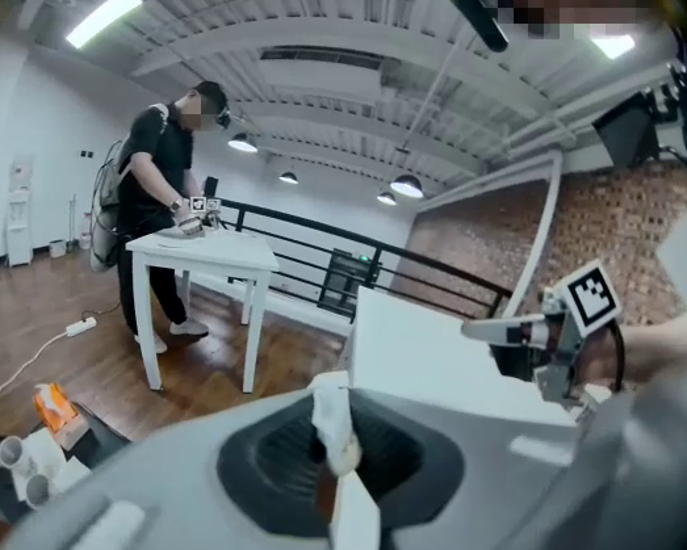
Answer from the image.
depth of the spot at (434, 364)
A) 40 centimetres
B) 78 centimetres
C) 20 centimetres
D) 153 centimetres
A)
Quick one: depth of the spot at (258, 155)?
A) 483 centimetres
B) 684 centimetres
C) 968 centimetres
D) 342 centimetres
A)
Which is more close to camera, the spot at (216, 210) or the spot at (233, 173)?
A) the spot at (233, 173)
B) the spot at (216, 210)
B)
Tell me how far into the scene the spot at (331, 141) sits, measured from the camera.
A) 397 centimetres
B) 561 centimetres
A)
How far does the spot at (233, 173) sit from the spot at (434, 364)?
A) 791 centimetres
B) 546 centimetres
B)
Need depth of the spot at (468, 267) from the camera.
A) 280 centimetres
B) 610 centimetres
A)
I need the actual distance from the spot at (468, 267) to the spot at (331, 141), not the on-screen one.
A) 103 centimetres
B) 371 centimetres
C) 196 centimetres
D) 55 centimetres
B)
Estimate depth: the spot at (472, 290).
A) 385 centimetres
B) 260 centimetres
B)
